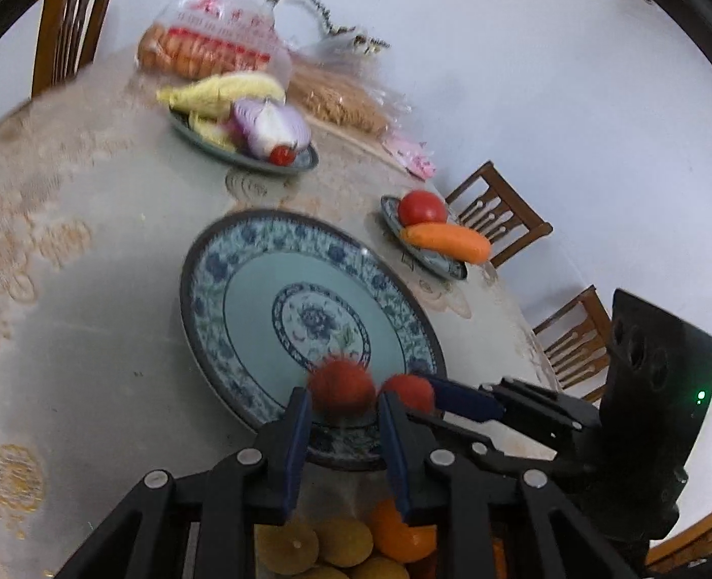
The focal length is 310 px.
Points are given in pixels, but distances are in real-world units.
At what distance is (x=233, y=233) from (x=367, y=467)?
145 millimetres

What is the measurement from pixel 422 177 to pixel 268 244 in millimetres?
621

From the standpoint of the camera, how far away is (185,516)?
0.055 metres

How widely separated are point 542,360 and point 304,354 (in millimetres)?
476

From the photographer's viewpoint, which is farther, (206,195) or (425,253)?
(425,253)

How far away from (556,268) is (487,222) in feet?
1.186

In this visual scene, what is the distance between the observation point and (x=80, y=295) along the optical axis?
0.332ft

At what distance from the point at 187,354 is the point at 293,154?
0.658 ft

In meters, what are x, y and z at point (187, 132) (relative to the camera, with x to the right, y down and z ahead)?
(-0.141, -0.138, 0.212)

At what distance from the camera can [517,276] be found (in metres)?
1.244

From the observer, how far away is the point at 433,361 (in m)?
0.208

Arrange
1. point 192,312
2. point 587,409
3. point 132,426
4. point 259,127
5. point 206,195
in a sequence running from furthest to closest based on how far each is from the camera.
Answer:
point 259,127
point 206,195
point 587,409
point 192,312
point 132,426

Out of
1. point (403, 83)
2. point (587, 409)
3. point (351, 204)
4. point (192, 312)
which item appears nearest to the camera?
point (192, 312)

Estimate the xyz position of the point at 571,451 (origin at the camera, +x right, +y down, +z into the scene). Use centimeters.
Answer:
(11.9, 8.4, 12.2)

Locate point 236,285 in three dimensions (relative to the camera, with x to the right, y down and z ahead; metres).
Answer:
(-0.064, -0.003, 0.159)

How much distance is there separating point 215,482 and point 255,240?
0.152 metres

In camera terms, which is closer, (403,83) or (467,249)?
(467,249)

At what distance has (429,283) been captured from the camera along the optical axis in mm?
334

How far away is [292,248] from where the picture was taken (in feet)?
0.688

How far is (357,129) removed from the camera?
0.620 m

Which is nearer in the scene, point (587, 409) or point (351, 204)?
point (587, 409)

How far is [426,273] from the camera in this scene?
0.347 m

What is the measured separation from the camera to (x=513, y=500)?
0.195 feet
